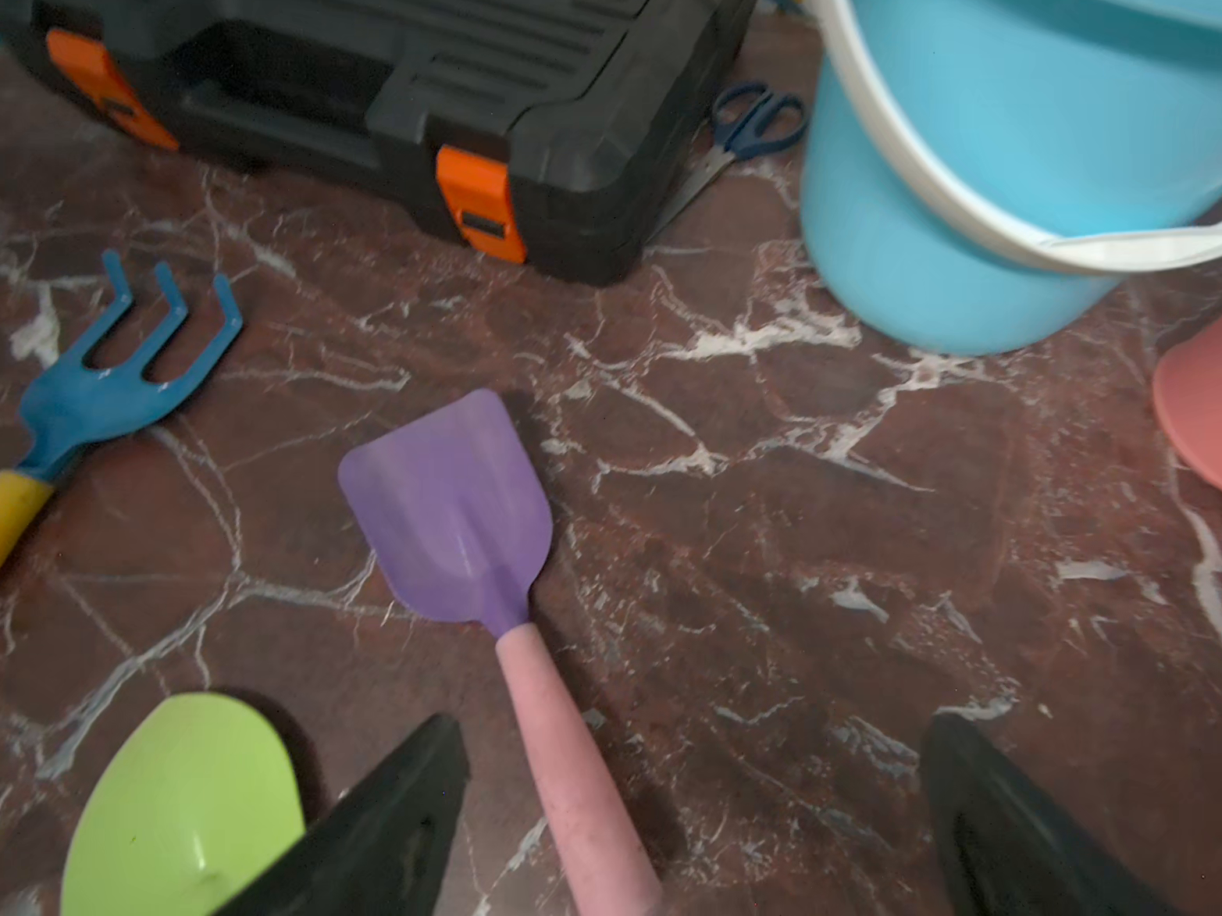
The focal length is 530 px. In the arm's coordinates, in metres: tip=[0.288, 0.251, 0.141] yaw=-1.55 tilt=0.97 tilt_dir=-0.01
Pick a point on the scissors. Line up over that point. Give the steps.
Scissors: pixel (755, 126)
Going straight down, the gripper lands at: (676, 749)
Error right in the picture ≈ 0.043 m
Error up in the picture ≈ 0.342 m
Picture right, in the arm's axes = (cos(yaw), sin(yaw)) = (cos(-1.55), sin(-1.55)) = (0.021, -1.000)
Picture up, in the arm's axes = (-sin(yaw), cos(yaw)) = (1.000, 0.021)
Move = error right · picture right + error up · picture up = 0.043 · (0.021, -1.000) + 0.342 · (1.000, 0.021) = (0.343, -0.036) m
Goal = tip + move = (0.288, 0.251) + (0.343, -0.036) = (0.631, 0.215) m
Length of the move = √(0.343² + (-0.036)²) = 0.345 m
Lined up before the move (within 0.02 m)? 0.345 ≥ 0.02, so no
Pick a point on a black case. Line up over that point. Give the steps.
Black case: pixel (409, 84)
Going straight down, the gripper lands at: (676, 749)
Error right in the picture ≈ -0.135 m
Error up in the picture ≈ 0.254 m
Picture right, in the arm's axes = (cos(yaw), sin(yaw)) = (cos(-1.55), sin(-1.55)) = (0.021, -1.000)
Picture up, in the arm's axes = (-sin(yaw), cos(yaw)) = (1.000, 0.021)
Move = error right · picture right + error up · picture up = -0.135 · (0.021, -1.000) + 0.254 · (1.000, 0.021) = (0.251, 0.140) m
Goal = tip + move = (0.288, 0.251) + (0.251, 0.140) = (0.539, 0.391) m
Length of the move = √(0.251² + 0.140²) = 0.287 m
Lined up before the move (within 0.02 m)? 0.287 ≥ 0.02, so no
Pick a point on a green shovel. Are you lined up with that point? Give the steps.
Green shovel: pixel (181, 799)
Going straight down, the gripper lands at: (676, 749)
Error right in the picture ≈ -0.179 m
Error up in the picture ≈ -0.017 m
Picture right, in the arm's axes = (cos(yaw), sin(yaw)) = (cos(-1.55), sin(-1.55)) = (0.021, -1.000)
Picture up, in the arm's axes = (-sin(yaw), cos(yaw)) = (1.000, 0.021)
Move = error right · picture right + error up · picture up = -0.179 · (0.021, -1.000) + (-0.017) · (1.000, 0.021) = (-0.021, 0.179) m
Goal = tip + move = (0.288, 0.251) + (-0.021, 0.179) = (0.267, 0.430) m
Length of the move = √((-0.021)² + 0.179²) = 0.180 m
Lined up (within 0.02 m)? 0.180 ≥ 0.02, so no
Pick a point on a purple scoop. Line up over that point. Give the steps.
Purple scoop: pixel (450, 507)
Going straight down, the gripper lands at: (676, 749)
Error right in the picture ≈ -0.104 m
Error up in the picture ≈ 0.087 m
Picture right, in the arm's axes = (cos(yaw), sin(yaw)) = (cos(-1.55), sin(-1.55)) = (0.021, -1.000)
Picture up, in the arm's axes = (-sin(yaw), cos(yaw)) = (1.000, 0.021)
Move = error right · picture right + error up · picture up = -0.104 · (0.021, -1.000) + 0.087 · (1.000, 0.021) = (0.085, 0.106) m
Goal = tip + move = (0.288, 0.251) + (0.085, 0.106) = (0.373, 0.357) m
Length of the move = √(0.085² + 0.106²) = 0.136 m
Lined up before the move (within 0.02 m)? 0.136 ≥ 0.02, so no
